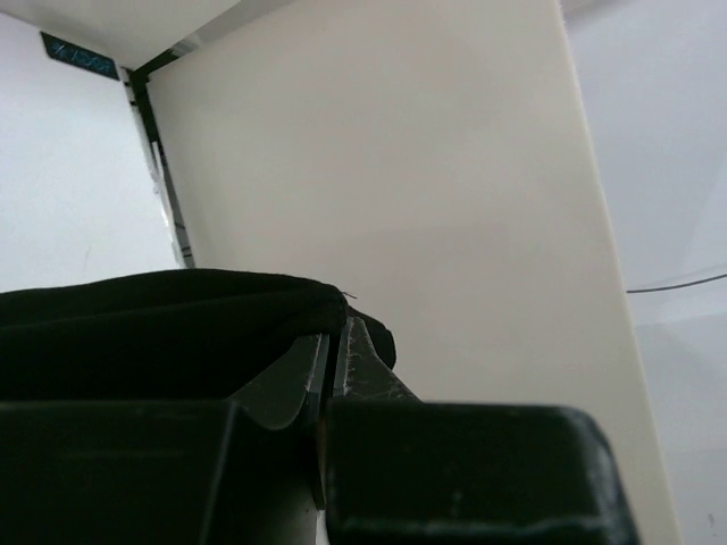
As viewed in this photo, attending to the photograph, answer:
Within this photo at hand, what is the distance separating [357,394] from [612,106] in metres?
1.223

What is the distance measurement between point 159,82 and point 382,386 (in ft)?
2.604

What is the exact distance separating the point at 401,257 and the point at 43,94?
0.482 metres

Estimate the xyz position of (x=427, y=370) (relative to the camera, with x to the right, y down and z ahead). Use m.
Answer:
(0.104, 0.134, 0.636)

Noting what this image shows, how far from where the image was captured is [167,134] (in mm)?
736

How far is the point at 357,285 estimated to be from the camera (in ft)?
2.155

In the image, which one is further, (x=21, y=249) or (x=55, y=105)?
(x=55, y=105)

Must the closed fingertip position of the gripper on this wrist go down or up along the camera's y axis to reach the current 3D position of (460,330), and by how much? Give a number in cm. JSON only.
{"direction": "down", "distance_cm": 5.7}

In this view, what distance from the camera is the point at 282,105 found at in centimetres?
65.8

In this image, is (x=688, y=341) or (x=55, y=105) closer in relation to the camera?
(x=55, y=105)

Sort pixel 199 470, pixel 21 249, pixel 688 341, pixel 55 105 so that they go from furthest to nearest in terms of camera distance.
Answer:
pixel 688 341
pixel 55 105
pixel 21 249
pixel 199 470

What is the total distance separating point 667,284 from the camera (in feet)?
3.394

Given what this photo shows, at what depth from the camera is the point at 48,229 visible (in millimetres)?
482

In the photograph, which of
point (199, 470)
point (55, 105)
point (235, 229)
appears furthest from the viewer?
point (235, 229)

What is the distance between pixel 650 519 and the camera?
55.7 cm

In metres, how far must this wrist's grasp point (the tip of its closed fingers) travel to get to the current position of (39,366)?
0.110

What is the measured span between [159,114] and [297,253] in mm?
337

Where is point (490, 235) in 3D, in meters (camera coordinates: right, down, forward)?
(0.176, -0.054, 0.580)

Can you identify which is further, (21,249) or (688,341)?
(688,341)

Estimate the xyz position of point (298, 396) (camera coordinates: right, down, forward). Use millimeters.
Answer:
(-10, 22, 82)

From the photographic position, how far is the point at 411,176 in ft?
1.986

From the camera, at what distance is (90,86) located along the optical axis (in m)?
0.586

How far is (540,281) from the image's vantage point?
1.852 feet

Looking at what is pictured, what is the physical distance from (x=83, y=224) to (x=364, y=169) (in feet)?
1.186

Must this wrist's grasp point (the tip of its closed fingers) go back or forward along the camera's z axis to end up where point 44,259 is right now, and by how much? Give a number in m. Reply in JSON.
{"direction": "forward", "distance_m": 0.320}

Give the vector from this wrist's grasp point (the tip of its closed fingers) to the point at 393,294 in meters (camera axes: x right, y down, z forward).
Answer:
(0.061, 0.009, 0.490)

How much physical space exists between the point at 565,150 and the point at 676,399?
62.9 cm
